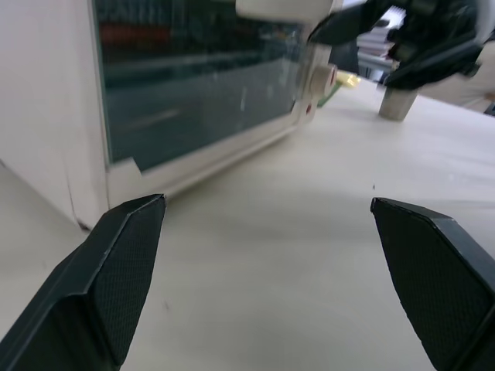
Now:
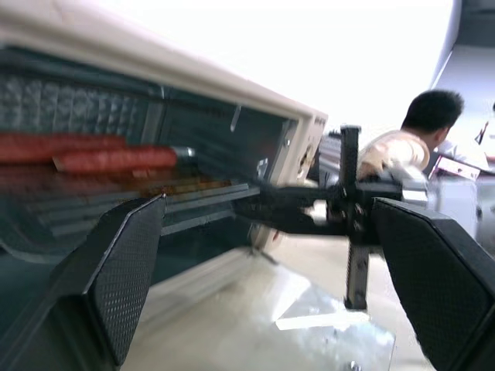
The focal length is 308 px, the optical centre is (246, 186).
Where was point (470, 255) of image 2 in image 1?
on the gripper
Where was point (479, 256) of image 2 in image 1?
on the gripper
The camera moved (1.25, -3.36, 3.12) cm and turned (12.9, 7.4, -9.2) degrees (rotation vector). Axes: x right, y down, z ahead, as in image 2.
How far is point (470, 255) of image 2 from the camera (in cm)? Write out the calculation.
In image 1: it moves with the camera, so can't triangulate
Depth ≈ 6.4 cm
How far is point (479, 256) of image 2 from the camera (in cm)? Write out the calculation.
In image 1: it moves with the camera, so can't triangulate
Depth ≈ 6.4 cm
